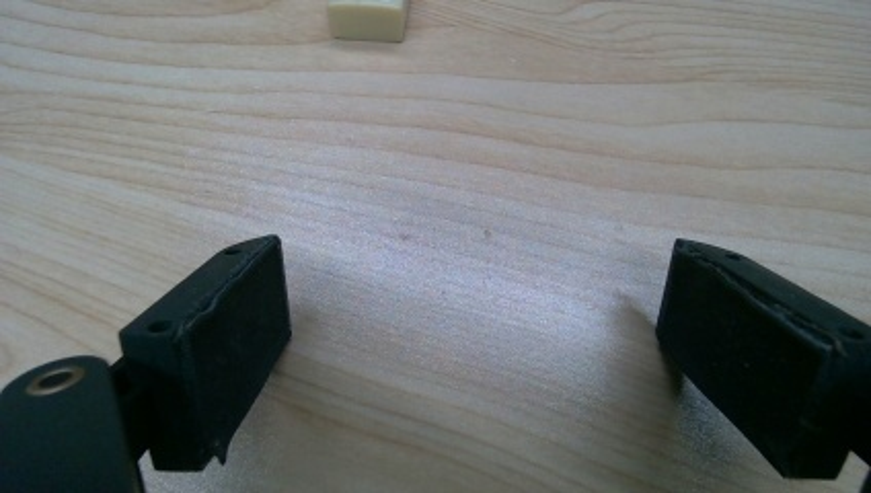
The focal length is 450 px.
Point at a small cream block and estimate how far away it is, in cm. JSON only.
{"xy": [354, 25], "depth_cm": 13.7}
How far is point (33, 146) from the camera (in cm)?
12.3
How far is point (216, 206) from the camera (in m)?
0.115
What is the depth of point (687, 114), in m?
0.129
